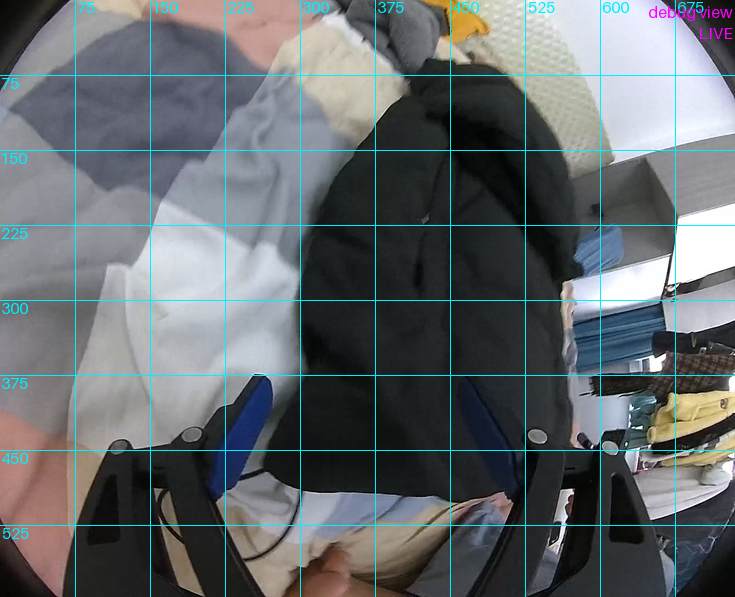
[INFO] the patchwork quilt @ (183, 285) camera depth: 11 cm
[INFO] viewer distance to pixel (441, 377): 14 cm
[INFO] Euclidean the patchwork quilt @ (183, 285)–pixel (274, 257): 5 cm
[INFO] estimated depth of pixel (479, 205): 26 cm
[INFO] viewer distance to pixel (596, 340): 166 cm
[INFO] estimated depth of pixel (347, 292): 14 cm
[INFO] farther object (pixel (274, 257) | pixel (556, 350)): Pixel (556, 350)
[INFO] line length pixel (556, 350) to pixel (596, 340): 212 cm
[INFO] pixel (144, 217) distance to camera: 10 cm
